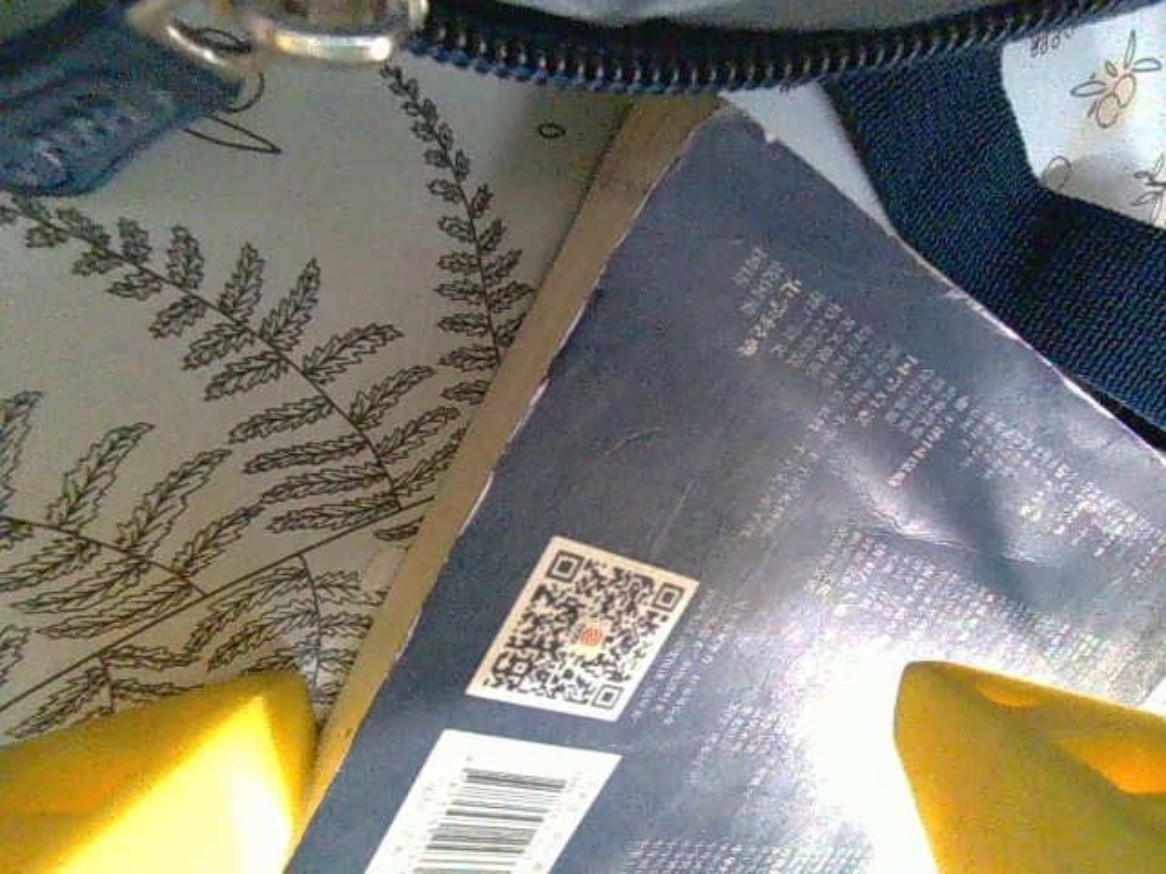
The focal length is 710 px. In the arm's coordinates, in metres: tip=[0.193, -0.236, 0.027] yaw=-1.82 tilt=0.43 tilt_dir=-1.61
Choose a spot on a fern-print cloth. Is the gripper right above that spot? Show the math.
Fern-print cloth: pixel (219, 365)
Spot straight below the gripper: (590, 679)
Gap right in the image ≈ -0.038 m
Gap up in the image ≈ 0.047 m
Image right, in the arm's axes = (cos(yaw), sin(yaw)) = (cos(-1.82), sin(-1.82)) = (-0.247, -0.969)
Image up, in the arm's axes = (-sin(yaw), cos(yaw)) = (0.969, -0.247)
Move = gap right × image right + gap up × image up = -0.038 × (-0.247, -0.969) + 0.047 × (0.969, -0.247) = (0.055, 0.025) m
Goal = tip + move = (0.193, -0.236) + (0.055, 0.025) = (0.248, -0.211) m
Distance to move = √(0.055² + 0.025²) = 0.060 m
Lined up (within 0.02 m)? 0.060 ≥ 0.02, so no
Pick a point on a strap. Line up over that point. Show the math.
Strap: pixel (1021, 219)
Spot straight below the gripper: (590, 679)
Gap right in the image ≈ 0.077 m
Gap up in the image ≈ 0.057 m
Image right, in the arm's axes = (cos(yaw), sin(yaw)) = (cos(-1.82), sin(-1.82)) = (-0.247, -0.969)
Image up, in the arm's axes = (-sin(yaw), cos(yaw)) = (0.969, -0.247)
Move = gap right × image right + gap up × image up = 0.077 × (-0.247, -0.969) + 0.057 × (0.969, -0.247) = (0.036, -0.089) m
Goal = tip + move = (0.193, -0.236) + (0.036, -0.089) = (0.229, -0.325) m
Distance to move = √(0.036² + (-0.089)²) = 0.096 m
Lined up before moving (within 0.02 m)? 0.096 ≥ 0.02, so no
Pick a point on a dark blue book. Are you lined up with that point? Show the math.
Dark blue book: pixel (802, 547)
Spot straight below the gripper: (590, 679)
Gap right in the image ≈ 0.032 m
Gap up in the image ≈ 0.014 m
Image right, in the arm's axes = (cos(yaw), sin(yaw)) = (cos(-1.82), sin(-1.82)) = (-0.247, -0.969)
Image up, in the arm's axes = (-sin(yaw), cos(yaw)) = (0.969, -0.247)
Move = gap right × image right + gap up × image up = 0.032 × (-0.247, -0.969) + 0.014 × (0.969, -0.247) = (0.006, -0.034) m
Goal = tip + move = (0.193, -0.236) + (0.006, -0.034) = (0.199, -0.270) m
Distance to move = √(0.006² + (-0.034)²) = 0.035 m
Lined up (within 0.02 m)? 0.035 ≥ 0.02, so no
